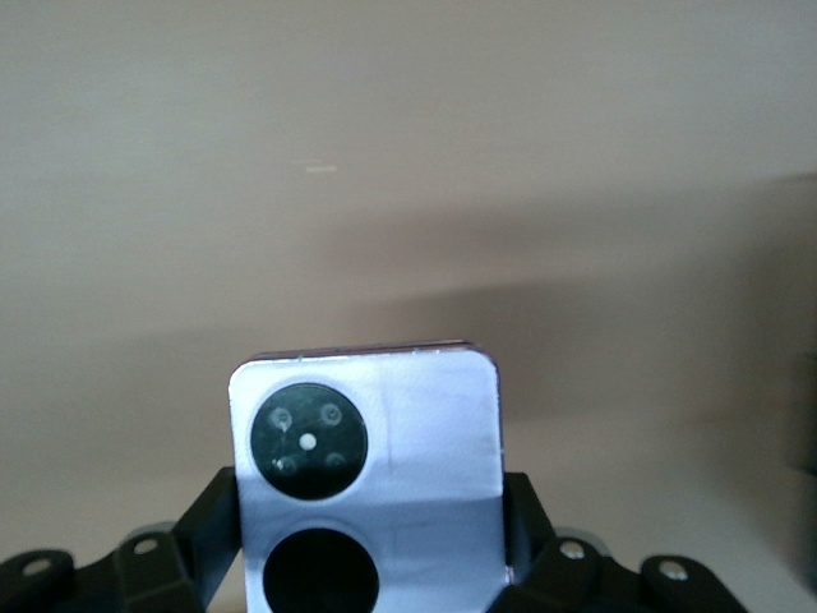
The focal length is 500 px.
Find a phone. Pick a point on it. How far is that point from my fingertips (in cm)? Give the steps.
Where the fingertips would meet: pixel (379, 488), depth ≈ 16.4 cm
Phone: pixel (370, 446), depth ≈ 13.2 cm
Forward = object depth − fingertip depth = 13.2 − 16.4 = -3.2 cm
Right of the fingertips ≈ 0.0 cm
Down from the fingertips ≈ -2.3 cm
Total distance = √(forward² + right² + down²) = √((-3.2)² + 0.0² + (-2.3)²) = 3.9 cm
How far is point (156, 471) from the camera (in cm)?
31.7
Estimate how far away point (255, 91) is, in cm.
26.4
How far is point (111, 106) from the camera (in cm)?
25.9
